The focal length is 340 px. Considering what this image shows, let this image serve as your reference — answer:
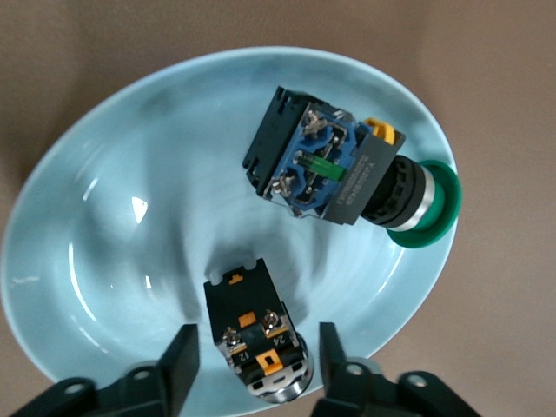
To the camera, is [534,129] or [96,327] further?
[534,129]

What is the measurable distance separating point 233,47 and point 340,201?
6.3 cm

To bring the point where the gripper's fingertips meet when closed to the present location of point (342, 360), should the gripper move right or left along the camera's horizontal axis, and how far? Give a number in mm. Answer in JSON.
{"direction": "right", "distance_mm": 33}

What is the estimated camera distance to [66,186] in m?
0.11

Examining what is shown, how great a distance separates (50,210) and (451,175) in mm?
145

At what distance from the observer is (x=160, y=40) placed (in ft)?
0.34

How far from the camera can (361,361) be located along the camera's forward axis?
6.29 inches

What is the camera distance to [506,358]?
1.002 feet

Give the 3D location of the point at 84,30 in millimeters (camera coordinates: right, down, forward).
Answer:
(-57, -53, 97)

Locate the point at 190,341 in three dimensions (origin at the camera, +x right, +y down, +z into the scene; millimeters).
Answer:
(-39, 57, 147)

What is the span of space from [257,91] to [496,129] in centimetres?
12.2

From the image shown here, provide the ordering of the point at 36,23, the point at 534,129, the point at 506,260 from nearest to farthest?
1. the point at 36,23
2. the point at 534,129
3. the point at 506,260

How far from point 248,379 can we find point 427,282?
10.5cm

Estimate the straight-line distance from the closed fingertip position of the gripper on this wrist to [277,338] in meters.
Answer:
0.03

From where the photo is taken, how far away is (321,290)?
0.595 ft

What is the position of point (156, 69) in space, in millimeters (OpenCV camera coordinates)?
(-40, -46, 107)

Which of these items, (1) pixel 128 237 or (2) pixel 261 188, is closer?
(2) pixel 261 188

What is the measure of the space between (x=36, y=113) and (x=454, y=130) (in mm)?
165

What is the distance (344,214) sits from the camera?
4.59 inches

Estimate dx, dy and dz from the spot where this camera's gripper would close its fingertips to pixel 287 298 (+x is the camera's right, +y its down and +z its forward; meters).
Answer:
(0.014, -0.017, 0.012)

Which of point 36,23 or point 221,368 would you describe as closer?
point 36,23

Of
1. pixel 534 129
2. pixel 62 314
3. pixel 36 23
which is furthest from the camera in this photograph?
pixel 534 129

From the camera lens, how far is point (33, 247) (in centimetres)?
11.1

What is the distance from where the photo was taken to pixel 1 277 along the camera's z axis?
0.336 ft

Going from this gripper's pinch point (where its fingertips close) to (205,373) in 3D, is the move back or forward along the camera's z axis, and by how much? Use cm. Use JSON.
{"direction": "forward", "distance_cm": 2.1}

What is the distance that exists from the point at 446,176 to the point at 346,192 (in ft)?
0.16

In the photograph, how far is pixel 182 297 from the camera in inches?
6.11
